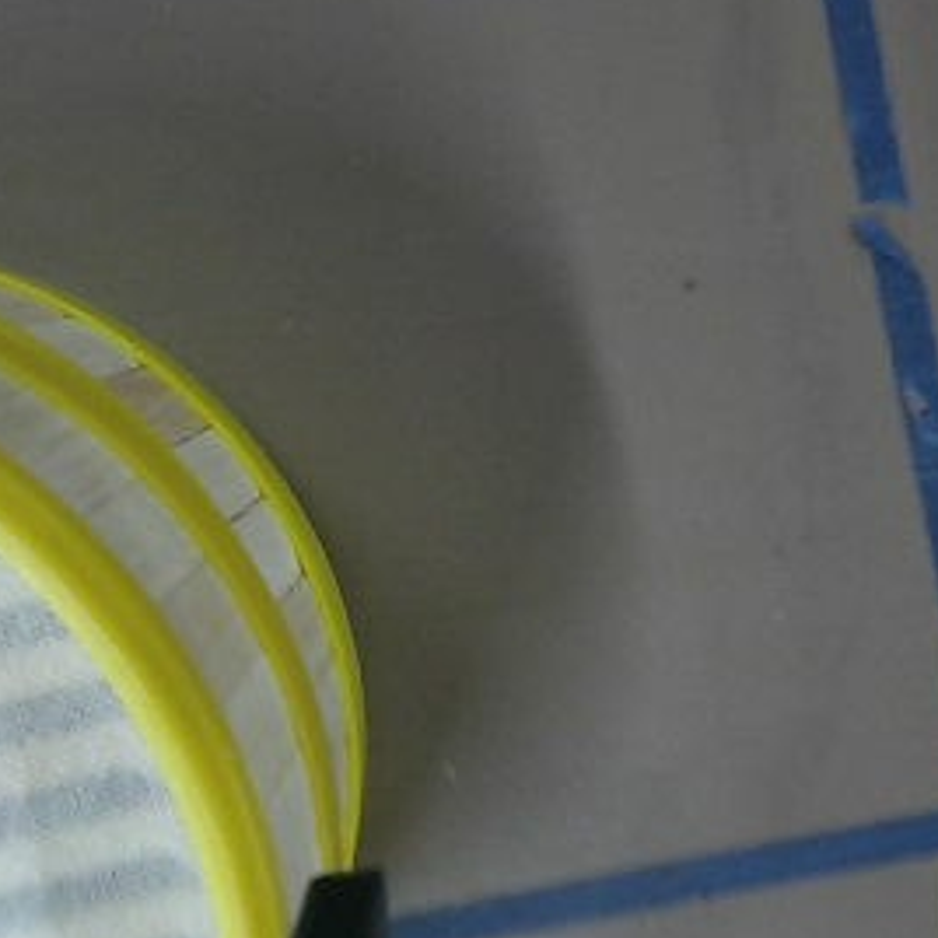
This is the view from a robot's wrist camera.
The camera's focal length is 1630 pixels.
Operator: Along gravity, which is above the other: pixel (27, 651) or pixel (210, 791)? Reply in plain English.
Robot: It's pixel (210, 791).
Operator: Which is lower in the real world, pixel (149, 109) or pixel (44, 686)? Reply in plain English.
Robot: It's pixel (149, 109).
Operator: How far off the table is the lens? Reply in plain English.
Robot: The camera is at 342 mm.
